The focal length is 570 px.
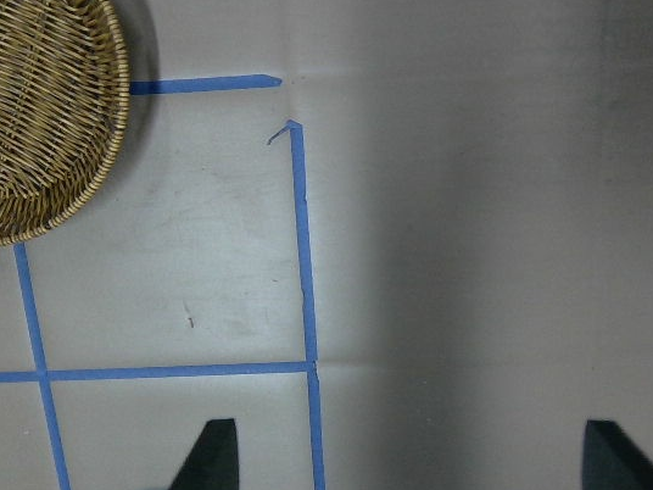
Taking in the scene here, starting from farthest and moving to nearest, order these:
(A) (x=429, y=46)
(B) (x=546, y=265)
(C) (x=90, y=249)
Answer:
1. (C) (x=90, y=249)
2. (B) (x=546, y=265)
3. (A) (x=429, y=46)

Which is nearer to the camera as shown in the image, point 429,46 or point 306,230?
point 429,46

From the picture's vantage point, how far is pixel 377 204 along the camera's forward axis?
447 millimetres

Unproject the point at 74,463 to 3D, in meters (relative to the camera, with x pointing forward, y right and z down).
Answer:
(0.521, -0.225, 0.196)

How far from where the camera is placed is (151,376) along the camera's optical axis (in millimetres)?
495

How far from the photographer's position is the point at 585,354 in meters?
0.459

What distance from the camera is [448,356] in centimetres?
46.9

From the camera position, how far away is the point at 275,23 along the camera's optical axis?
0.424 meters

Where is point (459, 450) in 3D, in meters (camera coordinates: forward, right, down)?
(0.488, 0.116, 0.179)

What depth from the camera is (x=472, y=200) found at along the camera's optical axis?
0.439 metres

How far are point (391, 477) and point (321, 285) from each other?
0.186 meters

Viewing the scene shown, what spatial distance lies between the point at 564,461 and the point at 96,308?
421 millimetres

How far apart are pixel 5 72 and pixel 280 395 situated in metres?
0.332

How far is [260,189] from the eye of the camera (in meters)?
0.452

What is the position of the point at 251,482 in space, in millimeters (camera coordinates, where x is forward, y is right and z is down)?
(511, -67, 212)

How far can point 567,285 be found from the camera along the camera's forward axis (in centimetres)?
44.8

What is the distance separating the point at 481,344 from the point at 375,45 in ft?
0.825

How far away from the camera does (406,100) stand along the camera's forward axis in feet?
1.403

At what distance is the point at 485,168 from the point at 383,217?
8.7cm

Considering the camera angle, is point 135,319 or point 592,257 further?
point 135,319

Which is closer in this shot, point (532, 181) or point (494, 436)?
point (532, 181)

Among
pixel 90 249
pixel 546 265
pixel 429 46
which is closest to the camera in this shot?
pixel 429 46

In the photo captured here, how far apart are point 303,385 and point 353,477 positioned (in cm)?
9.8
